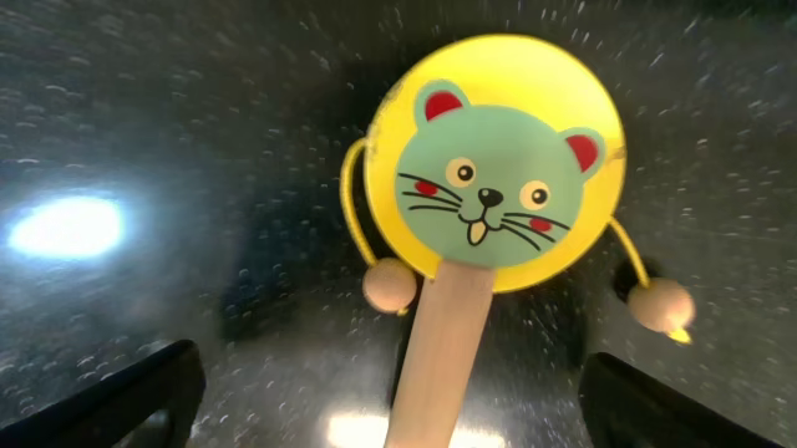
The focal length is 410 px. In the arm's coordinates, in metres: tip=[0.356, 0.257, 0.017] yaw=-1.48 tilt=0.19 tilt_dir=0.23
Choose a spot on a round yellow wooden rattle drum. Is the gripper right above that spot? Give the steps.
Round yellow wooden rattle drum: pixel (491, 173)
Where the gripper would land: (397, 352)
Error right in the picture ≈ 0.018 m
Error up in the picture ≈ 0.045 m
Picture right, in the arm's axes = (cos(yaw), sin(yaw)) = (cos(-1.48), sin(-1.48)) = (0.091, -0.996)
Picture up, in the arm's axes = (-sin(yaw), cos(yaw)) = (0.996, 0.091)
Move = error right * picture right + error up * picture up = 0.018 * (0.091, -0.996) + 0.045 * (0.996, 0.091) = (0.046, -0.014) m
Target = tip + move = (0.356, 0.257) + (0.046, -0.014) = (0.402, 0.243) m
Length of the move = sqrt(0.046^2 + (-0.014)^2) = 0.048 m
Lined up (within 0.02 m)? 0.048 >= 0.02, so no
